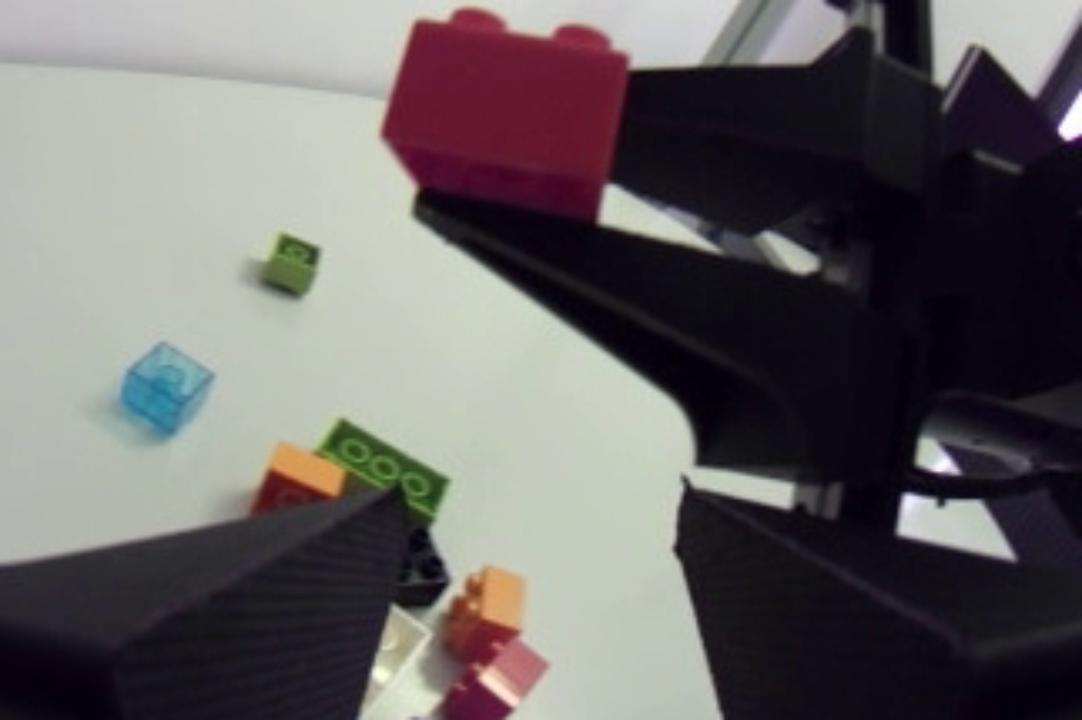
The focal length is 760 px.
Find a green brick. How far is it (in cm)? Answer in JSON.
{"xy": [353, 447], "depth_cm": 34.4}
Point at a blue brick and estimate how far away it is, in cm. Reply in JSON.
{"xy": [165, 383], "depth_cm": 31.1}
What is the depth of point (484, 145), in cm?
9.9
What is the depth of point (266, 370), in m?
0.387
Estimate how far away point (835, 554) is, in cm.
8.0
